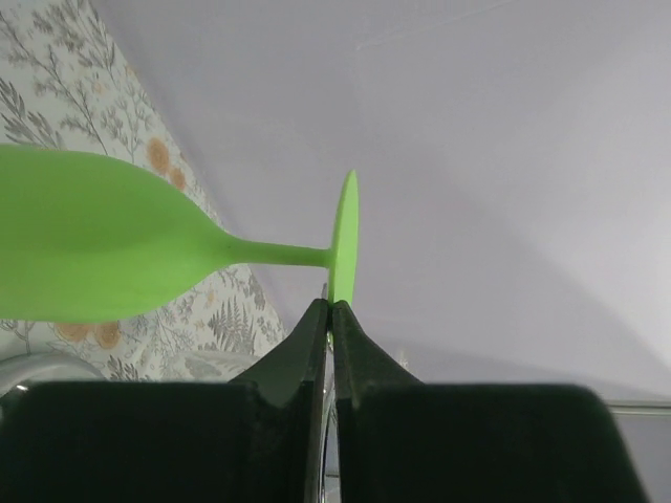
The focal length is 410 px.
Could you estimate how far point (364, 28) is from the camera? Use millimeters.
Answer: 378 mm
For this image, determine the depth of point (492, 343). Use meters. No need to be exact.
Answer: 0.83 m
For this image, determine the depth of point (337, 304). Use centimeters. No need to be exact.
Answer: 14 cm
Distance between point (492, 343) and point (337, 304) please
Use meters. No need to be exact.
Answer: 0.78 m
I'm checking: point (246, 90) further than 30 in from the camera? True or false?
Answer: false
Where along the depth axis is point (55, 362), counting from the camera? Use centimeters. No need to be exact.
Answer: 30 cm
